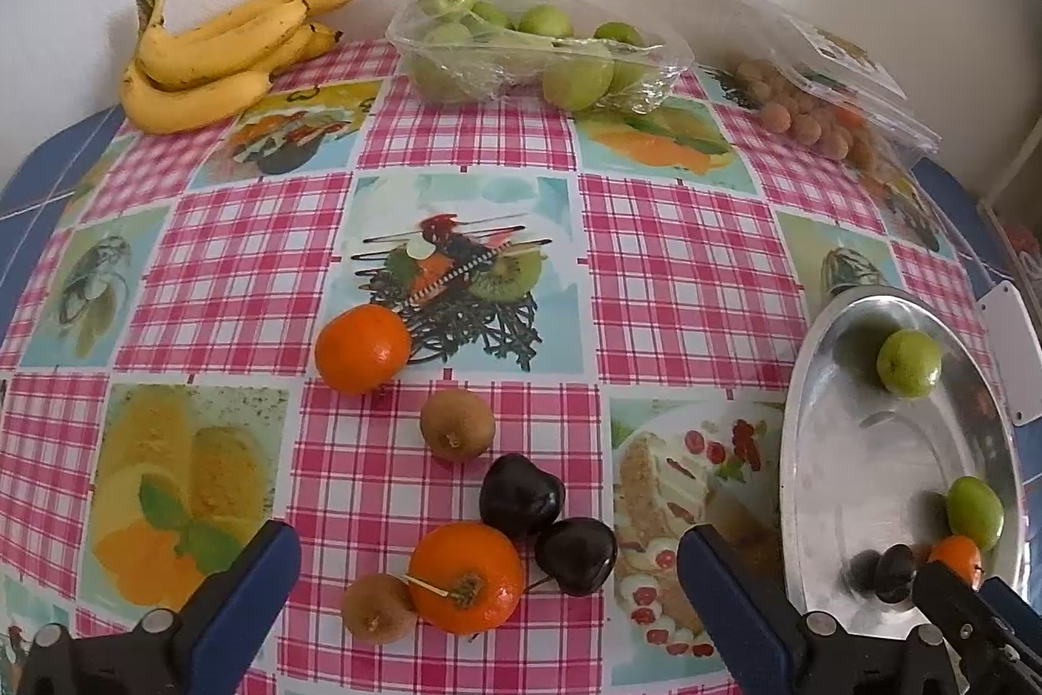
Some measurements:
Given a 0.09 m finger opening, is the orange fruit located at (360, 349) narrow enough? Reply YES or NO.

YES

Considering only width, is the kiwi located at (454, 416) narrow enough to pass between fingers opened to 0.042 m? Reply YES or NO.

YES

The location of the orange fruit located at (360, 349): how do I move the kiwi located at (454, 416) there, using the camera's left/right, up/down and forward/back? Give it in metres. Roughly is fine.

left: 0.03 m, up: 0.02 m, forward: 0.00 m

